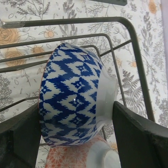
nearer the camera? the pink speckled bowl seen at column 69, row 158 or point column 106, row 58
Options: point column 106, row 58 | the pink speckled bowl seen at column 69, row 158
the pink speckled bowl seen at column 69, row 158
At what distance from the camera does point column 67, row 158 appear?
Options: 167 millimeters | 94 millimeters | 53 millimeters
167 millimeters
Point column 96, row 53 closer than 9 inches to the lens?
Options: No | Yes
No
